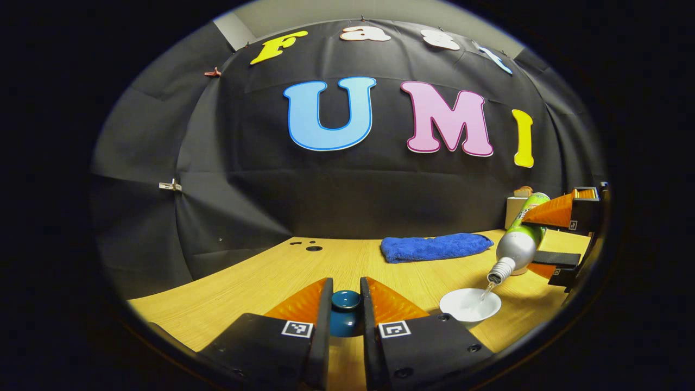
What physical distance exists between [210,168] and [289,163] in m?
0.333

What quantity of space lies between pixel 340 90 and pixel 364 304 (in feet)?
2.225

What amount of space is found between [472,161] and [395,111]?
0.354m

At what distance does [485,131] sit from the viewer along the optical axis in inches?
18.32

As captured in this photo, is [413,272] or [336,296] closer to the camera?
[336,296]

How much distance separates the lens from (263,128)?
564 mm

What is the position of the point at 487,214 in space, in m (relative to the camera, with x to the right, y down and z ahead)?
(0.580, 0.062, 0.541)

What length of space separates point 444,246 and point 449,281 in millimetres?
186

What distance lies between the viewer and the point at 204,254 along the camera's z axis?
0.449m

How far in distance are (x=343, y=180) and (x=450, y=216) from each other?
42.9cm

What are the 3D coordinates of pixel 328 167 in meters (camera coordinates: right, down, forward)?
(-0.062, -0.131, 0.587)

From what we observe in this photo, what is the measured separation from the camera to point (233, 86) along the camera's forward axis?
0.513 meters

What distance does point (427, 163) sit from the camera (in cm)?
54.3

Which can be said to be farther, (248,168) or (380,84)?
(248,168)

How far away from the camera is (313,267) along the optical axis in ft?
1.305

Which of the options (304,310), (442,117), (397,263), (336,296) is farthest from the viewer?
(442,117)

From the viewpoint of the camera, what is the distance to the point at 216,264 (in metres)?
0.459

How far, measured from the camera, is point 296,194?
2.049 feet

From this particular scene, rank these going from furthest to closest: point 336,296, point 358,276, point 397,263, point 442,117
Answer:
point 442,117, point 397,263, point 358,276, point 336,296

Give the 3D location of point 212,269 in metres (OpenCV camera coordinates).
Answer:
(-0.472, 0.272, 0.431)

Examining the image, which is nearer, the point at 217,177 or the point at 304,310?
the point at 304,310

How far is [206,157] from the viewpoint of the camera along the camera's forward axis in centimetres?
49.7

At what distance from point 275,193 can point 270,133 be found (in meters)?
0.263
